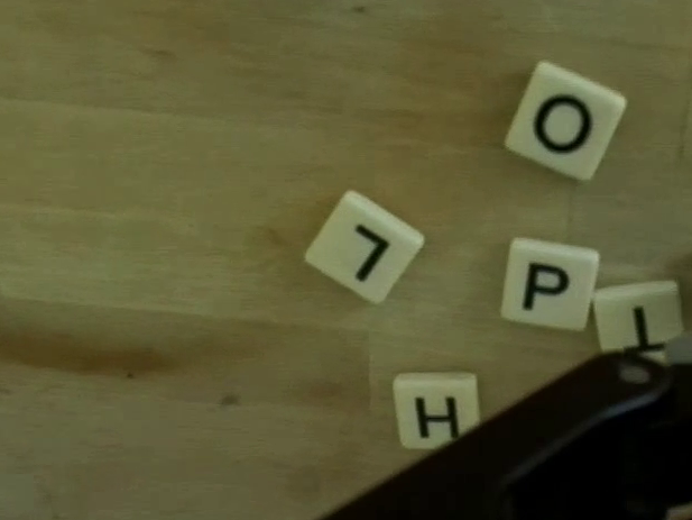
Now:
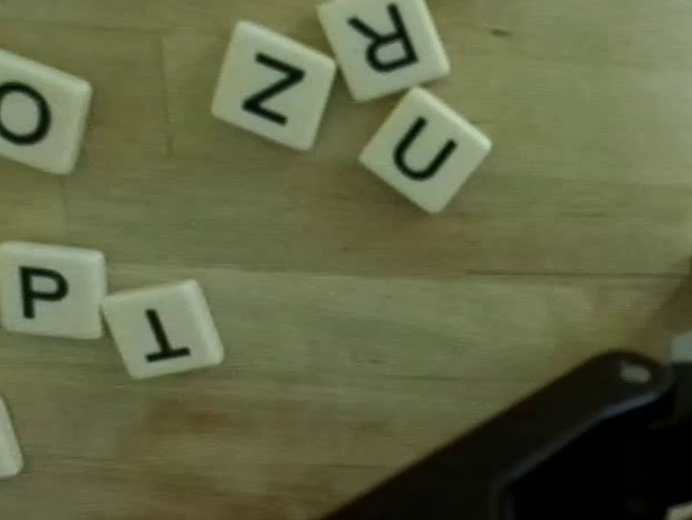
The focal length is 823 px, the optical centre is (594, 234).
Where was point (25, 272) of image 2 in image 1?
[533, 268]
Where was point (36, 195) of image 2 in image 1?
[547, 197]
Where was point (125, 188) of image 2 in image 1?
[629, 193]
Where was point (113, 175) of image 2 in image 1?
[622, 182]
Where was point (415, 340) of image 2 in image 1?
out of view
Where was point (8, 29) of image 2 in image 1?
[557, 44]
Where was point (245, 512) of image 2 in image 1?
hidden
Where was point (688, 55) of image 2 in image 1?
out of view
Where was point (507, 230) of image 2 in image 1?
out of view
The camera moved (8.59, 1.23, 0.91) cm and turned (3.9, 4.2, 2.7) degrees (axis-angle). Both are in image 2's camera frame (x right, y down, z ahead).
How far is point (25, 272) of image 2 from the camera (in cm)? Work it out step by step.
Match in image 1: (533, 268)
Lens distortion: small
With the camera's turn undone = (533, 268) rotated by (-3.9, -4.2, -2.7) degrees = (474, 329)
Parallax in x = 474 - 25 = 449 px
Pixels from centre = 474 - 594 = -120 px
Depth = (focal length * move right - pixels from centre * move ahead) / parallax = (823 * 8.59 - (-120) * 0.91) / 449 = (7069.57 - (-109.2)) / 449 = 7178.77 / 449 = 16.0 cm
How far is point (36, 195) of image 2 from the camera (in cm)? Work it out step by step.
Match in image 1: (547, 197)
Lens distortion: small
With the camera's turn undone = (547, 197) rotated by (-3.9, -4.2, -2.7) degrees = (486, 257)
Parallax in x = 486 - 36 = 450 px
Pixels from centre = 486 - 594 = -108 px
Depth = (focal length * move right - pixels from centre * move ahead) / parallax = (823 * 8.59 - (-108) * 0.91) / 450 = (7069.57 - (-98.28)) / 450 = 7167.85 / 450 = 15.9 cm
